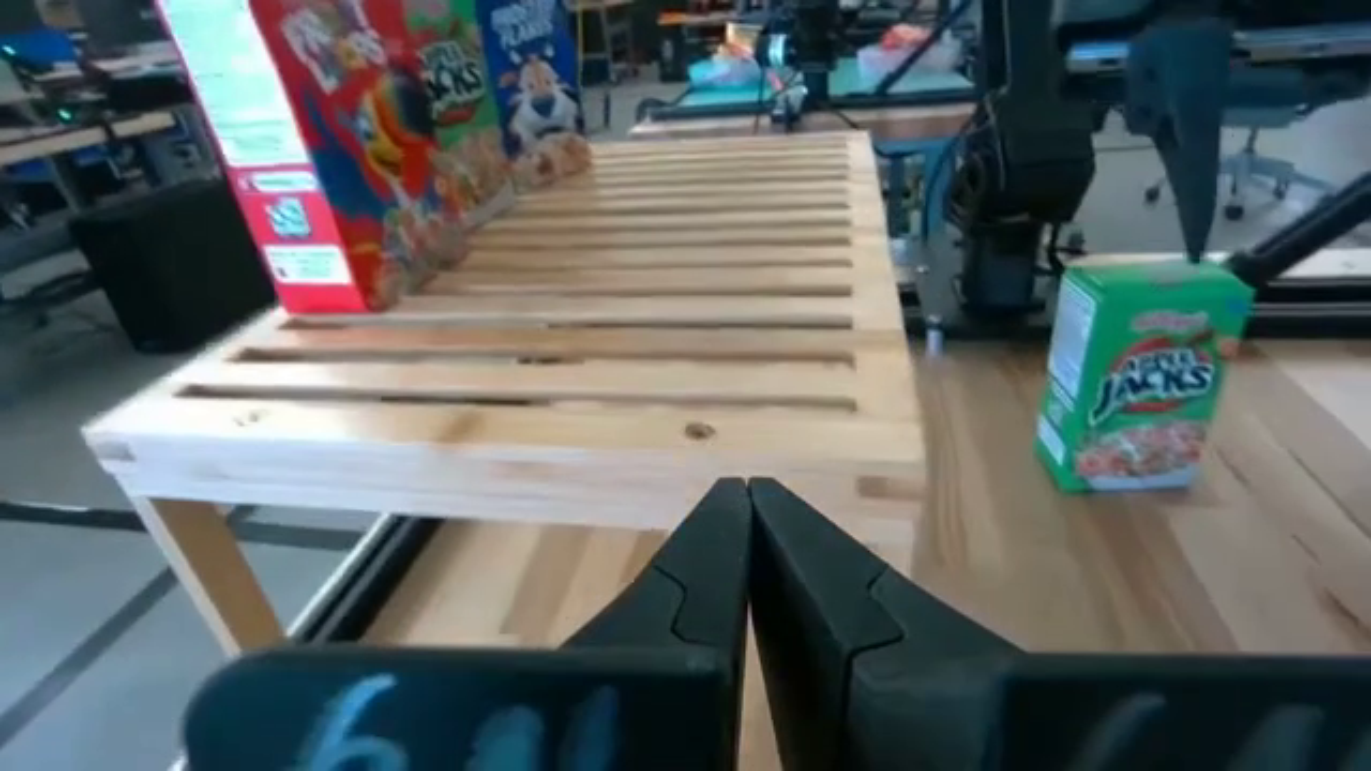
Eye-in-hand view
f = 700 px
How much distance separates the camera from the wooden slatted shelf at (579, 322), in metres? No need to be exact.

0.25 metres

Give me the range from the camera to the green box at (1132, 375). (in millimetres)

356 millimetres

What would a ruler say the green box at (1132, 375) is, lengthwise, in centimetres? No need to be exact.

13 centimetres

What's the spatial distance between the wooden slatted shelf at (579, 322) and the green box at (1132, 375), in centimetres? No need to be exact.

29 centimetres

